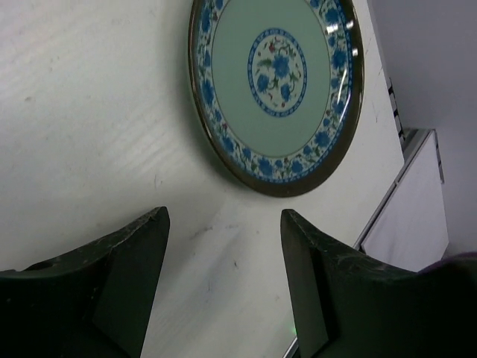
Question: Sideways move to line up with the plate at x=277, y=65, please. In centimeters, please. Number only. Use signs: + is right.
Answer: 3

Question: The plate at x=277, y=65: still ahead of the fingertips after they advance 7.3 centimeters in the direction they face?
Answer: yes

